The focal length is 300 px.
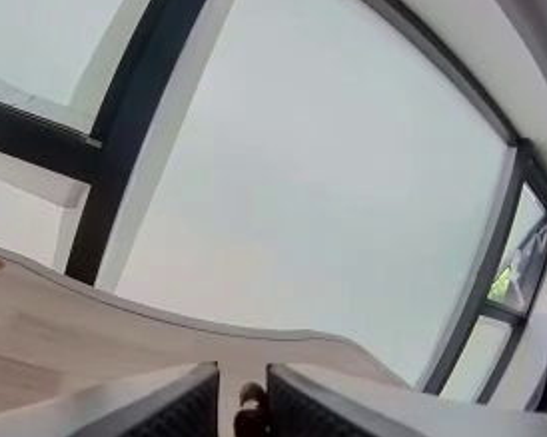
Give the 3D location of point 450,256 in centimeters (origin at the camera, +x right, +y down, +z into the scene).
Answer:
(83.3, 17.7, 132.5)

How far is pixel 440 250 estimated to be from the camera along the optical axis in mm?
1279

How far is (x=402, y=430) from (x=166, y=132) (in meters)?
0.79

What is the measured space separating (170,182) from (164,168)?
41mm

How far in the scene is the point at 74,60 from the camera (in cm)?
61.0

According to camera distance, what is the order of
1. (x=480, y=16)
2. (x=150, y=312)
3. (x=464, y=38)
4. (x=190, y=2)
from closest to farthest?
(x=150, y=312) → (x=190, y=2) → (x=480, y=16) → (x=464, y=38)

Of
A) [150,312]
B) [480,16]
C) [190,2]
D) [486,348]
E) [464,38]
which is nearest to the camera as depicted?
[150,312]

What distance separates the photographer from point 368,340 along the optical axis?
118.5 cm

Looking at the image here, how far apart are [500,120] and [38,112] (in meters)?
1.84

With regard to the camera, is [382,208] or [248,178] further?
[382,208]

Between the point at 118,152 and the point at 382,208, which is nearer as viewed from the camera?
the point at 118,152

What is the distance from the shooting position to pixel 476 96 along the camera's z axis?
3.877 feet

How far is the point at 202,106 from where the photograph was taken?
767mm

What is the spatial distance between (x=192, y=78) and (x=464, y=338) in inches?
66.70

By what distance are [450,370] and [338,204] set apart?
3.900 feet

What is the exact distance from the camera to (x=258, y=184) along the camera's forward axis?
871mm

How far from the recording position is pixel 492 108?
1.23 metres

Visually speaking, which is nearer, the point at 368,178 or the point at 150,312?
the point at 150,312

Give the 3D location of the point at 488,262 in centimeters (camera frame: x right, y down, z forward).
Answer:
(111.6, 22.6, 140.4)

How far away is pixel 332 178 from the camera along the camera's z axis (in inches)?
38.34

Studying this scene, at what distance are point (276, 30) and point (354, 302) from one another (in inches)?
38.18

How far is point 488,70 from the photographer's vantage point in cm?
106.0

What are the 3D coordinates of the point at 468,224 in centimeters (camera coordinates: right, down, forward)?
(94.5, 2.9, 134.8)
